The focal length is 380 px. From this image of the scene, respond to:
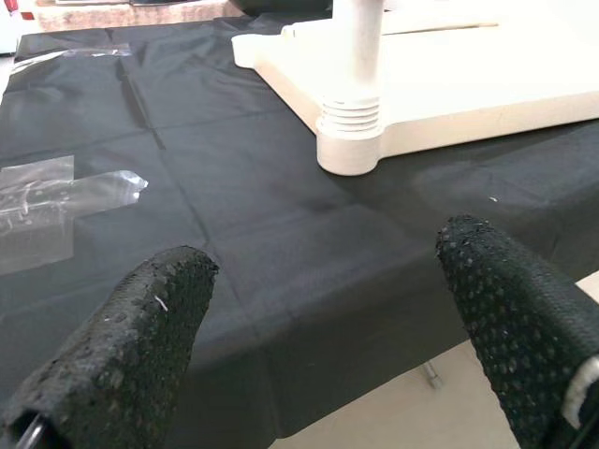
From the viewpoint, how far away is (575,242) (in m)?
0.320

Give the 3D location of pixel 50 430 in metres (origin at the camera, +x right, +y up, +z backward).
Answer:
(-0.037, -0.029, -0.053)

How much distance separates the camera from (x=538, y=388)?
65mm

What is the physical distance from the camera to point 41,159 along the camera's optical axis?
1.075 ft

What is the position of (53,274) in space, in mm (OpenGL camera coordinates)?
(-156, -28, -225)

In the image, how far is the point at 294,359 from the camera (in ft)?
0.721

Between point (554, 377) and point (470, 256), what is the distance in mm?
31

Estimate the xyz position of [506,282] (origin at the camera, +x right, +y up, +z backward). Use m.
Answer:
(0.037, -0.010, -0.074)

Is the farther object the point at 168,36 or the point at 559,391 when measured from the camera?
the point at 168,36

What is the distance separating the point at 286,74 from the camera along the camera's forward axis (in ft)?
1.391

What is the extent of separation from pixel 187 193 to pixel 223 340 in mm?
138

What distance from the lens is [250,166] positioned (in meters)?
0.330

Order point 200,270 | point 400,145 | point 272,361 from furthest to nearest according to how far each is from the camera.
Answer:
1. point 400,145
2. point 272,361
3. point 200,270

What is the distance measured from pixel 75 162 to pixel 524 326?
0.364 metres

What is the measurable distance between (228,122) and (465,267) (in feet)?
1.170

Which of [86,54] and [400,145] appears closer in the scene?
[400,145]

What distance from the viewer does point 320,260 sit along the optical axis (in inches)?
9.62

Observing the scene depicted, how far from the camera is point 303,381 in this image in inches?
9.07

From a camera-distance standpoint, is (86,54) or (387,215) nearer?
(387,215)

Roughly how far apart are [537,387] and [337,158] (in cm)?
25.8

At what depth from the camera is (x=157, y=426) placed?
7.1 centimetres

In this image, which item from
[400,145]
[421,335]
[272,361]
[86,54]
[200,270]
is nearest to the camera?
[200,270]

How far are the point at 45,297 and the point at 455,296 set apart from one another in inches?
8.70
